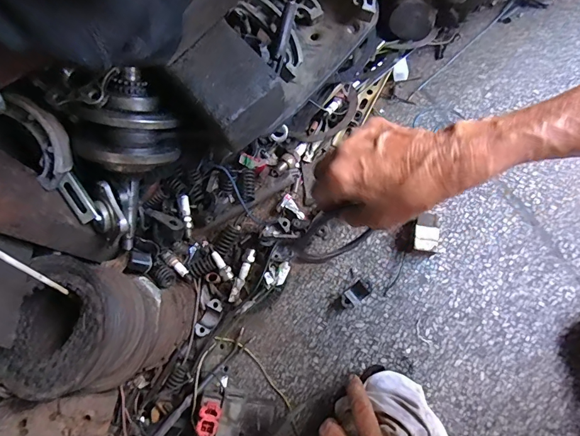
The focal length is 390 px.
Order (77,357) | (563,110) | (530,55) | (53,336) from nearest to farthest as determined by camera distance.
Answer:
(563,110) → (77,357) → (53,336) → (530,55)

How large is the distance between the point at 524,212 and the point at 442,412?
0.837 feet

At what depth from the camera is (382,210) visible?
28.8 centimetres

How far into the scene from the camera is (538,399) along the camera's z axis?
0.417 meters

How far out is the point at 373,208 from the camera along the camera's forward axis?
0.959 ft

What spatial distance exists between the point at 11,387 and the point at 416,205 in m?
0.374

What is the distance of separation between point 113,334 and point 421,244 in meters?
0.340

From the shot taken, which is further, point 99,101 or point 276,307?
point 276,307

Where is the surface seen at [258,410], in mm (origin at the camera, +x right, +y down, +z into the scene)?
(-33, 206, 413)

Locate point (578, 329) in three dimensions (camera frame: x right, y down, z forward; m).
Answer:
(0.324, 0.126, 0.434)

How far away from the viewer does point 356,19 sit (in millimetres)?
420

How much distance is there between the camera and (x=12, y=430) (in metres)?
0.364

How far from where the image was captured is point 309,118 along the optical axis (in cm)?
49.2

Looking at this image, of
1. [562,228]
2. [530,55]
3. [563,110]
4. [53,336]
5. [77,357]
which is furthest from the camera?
[530,55]

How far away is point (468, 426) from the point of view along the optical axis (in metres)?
0.416

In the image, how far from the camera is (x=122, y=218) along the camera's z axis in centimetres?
37.8

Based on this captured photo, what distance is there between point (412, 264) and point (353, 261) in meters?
0.070

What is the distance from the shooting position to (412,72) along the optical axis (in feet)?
1.753

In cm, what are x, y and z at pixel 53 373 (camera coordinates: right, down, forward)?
(-20.9, 13.7, 34.0)

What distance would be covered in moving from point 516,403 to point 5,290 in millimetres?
517

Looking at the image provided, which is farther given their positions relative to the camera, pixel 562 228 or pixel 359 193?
pixel 562 228

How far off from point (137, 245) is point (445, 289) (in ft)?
1.194
